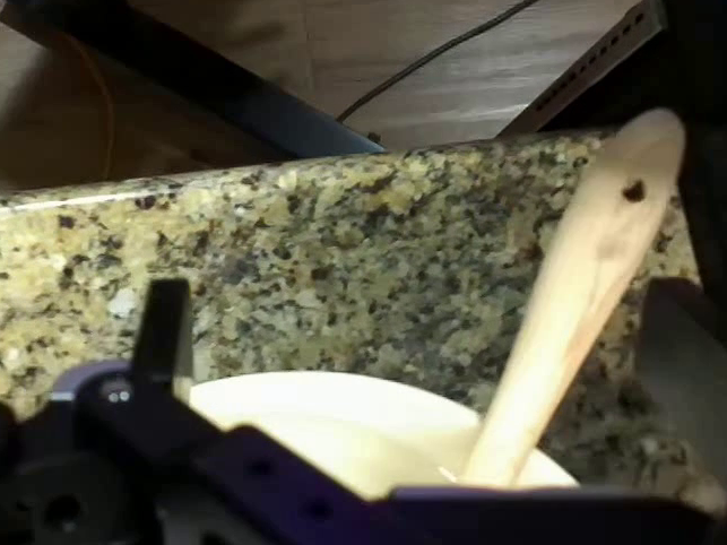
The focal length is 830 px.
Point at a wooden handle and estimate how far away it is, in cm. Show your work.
Position in the image: (609, 221)
Opposite edges: (535, 282), (608, 317)
Apparent size = sqrt((608 - 535)**2 + (317 - 282)**2) = 81 px
Actual size ~ 2.1 cm
Depth = focal length * actual size / apparent size = 830 * 2.1 / 81 = 21.5 cm
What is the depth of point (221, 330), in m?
0.365
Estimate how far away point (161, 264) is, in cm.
36.9
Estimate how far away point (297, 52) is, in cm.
131.5
